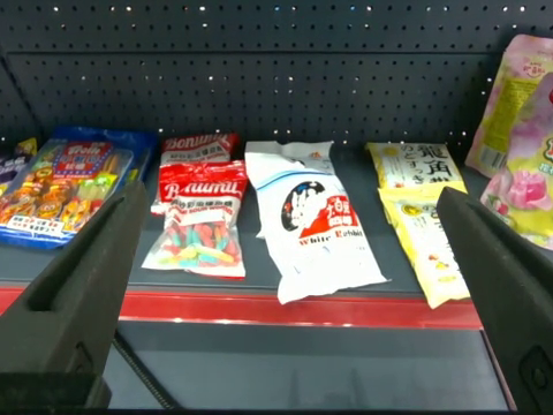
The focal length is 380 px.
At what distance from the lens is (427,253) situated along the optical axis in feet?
1.47

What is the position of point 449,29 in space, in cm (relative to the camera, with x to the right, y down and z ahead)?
(22.0, -22.6, 48.5)

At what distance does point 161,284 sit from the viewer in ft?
1.38

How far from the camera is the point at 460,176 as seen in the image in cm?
54.2

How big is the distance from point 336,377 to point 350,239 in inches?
15.74

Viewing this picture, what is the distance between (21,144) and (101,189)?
201mm

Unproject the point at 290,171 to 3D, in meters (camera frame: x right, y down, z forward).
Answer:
(0.018, -0.044, 0.465)

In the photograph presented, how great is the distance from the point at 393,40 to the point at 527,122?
190 mm

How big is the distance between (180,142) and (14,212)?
238 mm

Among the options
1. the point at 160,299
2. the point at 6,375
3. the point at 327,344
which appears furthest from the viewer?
the point at 327,344

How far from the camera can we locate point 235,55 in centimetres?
51.0

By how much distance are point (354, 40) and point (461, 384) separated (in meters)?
0.64

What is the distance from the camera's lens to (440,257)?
0.44 m

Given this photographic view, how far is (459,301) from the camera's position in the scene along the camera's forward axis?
419mm

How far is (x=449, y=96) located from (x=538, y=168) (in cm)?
16.1

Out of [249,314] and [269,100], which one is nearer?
[249,314]

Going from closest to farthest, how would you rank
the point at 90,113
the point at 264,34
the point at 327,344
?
the point at 264,34 < the point at 90,113 < the point at 327,344

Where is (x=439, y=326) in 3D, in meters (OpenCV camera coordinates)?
(0.186, 0.136, 0.432)

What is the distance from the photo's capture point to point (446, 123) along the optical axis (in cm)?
57.7

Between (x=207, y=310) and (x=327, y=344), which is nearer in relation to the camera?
(x=207, y=310)

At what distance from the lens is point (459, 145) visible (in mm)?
599

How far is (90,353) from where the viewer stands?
0.275 feet

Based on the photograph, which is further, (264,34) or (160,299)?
(264,34)
